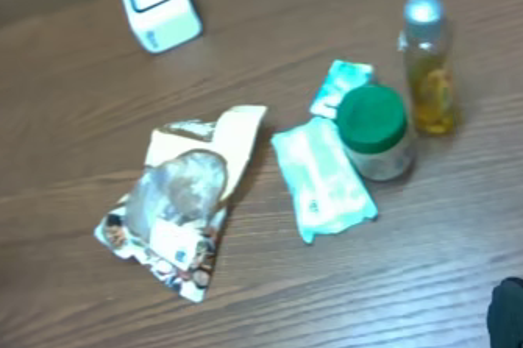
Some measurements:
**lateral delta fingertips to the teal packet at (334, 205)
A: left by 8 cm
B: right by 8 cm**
B

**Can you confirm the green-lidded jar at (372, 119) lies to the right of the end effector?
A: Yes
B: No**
A

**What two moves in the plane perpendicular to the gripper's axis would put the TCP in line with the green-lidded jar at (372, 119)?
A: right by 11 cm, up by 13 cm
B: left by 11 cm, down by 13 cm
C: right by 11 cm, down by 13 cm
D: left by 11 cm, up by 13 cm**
C

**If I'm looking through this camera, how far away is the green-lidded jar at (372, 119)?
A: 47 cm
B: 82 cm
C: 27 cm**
A

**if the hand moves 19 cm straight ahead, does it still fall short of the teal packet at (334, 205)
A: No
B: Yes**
B

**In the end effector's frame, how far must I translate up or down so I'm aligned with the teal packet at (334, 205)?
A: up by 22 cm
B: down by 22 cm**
B

